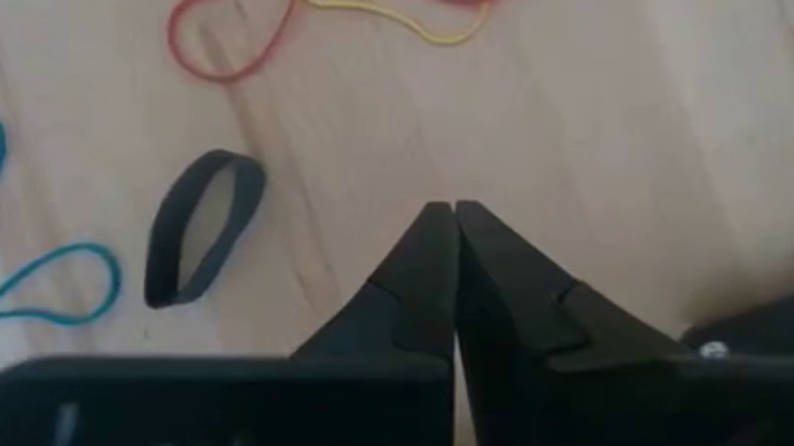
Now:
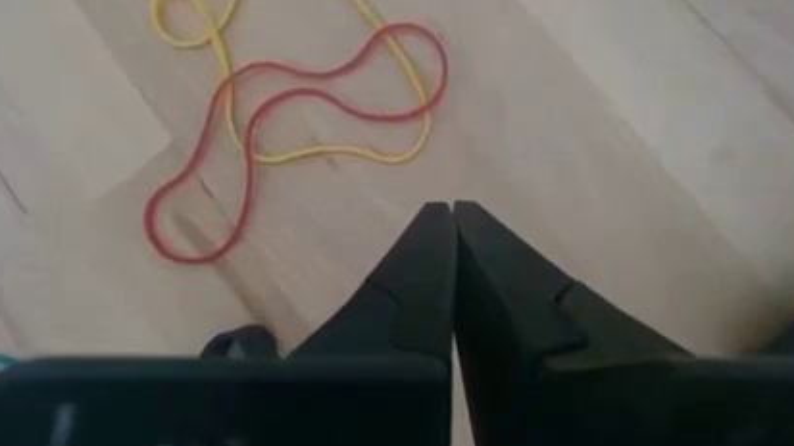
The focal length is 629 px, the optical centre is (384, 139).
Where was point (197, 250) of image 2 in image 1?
[213, 67]
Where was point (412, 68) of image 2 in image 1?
out of view
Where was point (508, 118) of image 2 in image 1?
[561, 36]
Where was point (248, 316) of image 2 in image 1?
[246, 147]
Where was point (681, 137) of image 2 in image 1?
[718, 109]
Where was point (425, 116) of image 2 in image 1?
[482, 7]
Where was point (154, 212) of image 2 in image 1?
[180, 17]
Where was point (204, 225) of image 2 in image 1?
[228, 45]
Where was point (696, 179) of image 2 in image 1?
[718, 153]
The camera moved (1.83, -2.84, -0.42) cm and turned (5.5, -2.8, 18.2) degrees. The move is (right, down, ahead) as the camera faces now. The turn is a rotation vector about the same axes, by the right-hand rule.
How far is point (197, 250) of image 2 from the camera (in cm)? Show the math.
Same point in image 1: (213, 67)
Lens distortion: small
With the camera's turn undone = (213, 67) rotated by (-5.5, 2.8, -18.2) degrees = (241, 178)
Shift in y = 178 - 250 = -72 px
Pixels from centre = 178 - 139 = 39 px
Depth = (focal length × move down - pixels from centre × move ahead) / shift = (629 × (-2.84) - 39 × (-0.42)) / (-72) = (-1786.36 - (-16.38)) / (-72) = -1769.98 / (-72) = 24.6 cm
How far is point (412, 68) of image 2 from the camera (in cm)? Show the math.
Same point in image 1: out of view, so can't triangulate
Depth by eye ≈ 24.1 cm
